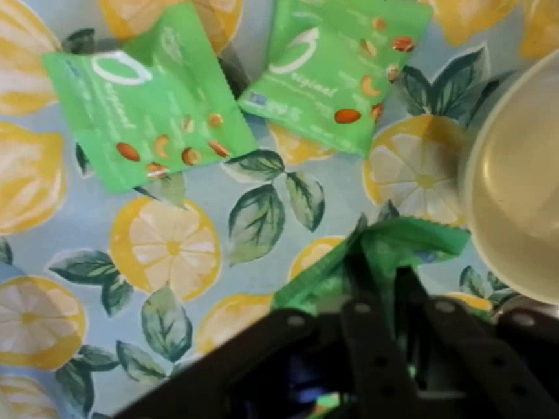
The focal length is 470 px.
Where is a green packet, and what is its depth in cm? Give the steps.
Pixel: (154, 117)
Edges: (72, 132), (222, 74)
Apparent size = sqrt((222 - 72)^2 + (132 - 74)^2) = 161 px
Physical size ≈ 9.6 cm
Depth = focal length * physical size / apparent size = 470 * 9.6 / 161 = 28.0 cm
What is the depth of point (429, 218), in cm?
31.6
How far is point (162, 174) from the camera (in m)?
0.288
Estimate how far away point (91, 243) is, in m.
0.318
